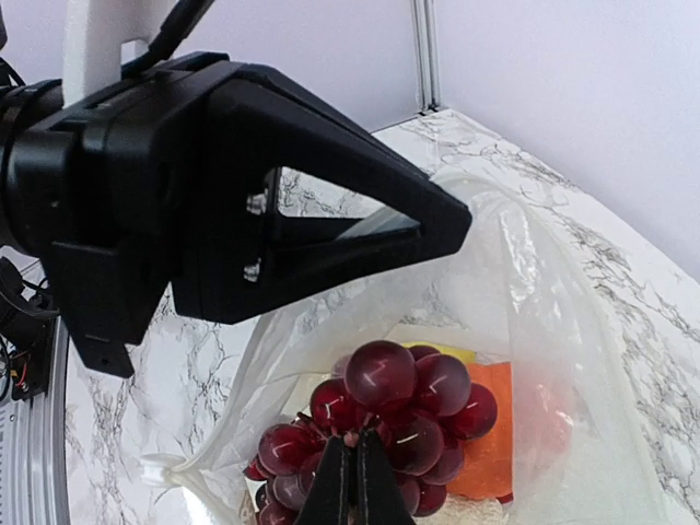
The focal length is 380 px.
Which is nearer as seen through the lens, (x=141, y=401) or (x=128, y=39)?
(x=128, y=39)

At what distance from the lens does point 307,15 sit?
0.521 meters

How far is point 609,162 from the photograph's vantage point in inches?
15.25

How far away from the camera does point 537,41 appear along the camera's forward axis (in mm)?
407

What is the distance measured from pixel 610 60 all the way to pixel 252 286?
1.541 ft

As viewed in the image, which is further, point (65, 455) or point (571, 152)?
point (571, 152)

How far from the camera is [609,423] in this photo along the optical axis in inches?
9.26

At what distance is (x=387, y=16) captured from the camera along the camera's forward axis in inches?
22.68

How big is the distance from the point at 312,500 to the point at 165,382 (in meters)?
0.336

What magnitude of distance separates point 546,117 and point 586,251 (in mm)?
218

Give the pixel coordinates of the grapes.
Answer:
(407, 397)

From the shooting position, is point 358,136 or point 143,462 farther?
point 143,462

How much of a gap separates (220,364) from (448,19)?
63.4cm

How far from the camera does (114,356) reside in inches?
3.04

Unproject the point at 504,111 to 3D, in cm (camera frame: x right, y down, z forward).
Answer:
(26.3, -23.8, 53.6)

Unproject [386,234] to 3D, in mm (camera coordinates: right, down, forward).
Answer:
(14, -8, 113)

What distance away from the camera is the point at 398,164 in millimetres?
96

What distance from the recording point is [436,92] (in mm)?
681
